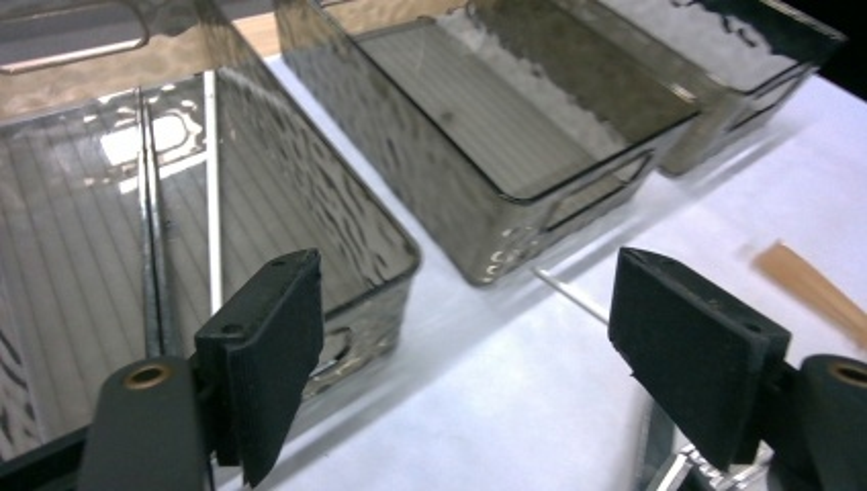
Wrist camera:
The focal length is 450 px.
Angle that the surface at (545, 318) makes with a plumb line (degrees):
90
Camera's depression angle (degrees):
54
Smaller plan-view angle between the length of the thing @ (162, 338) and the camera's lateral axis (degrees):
68
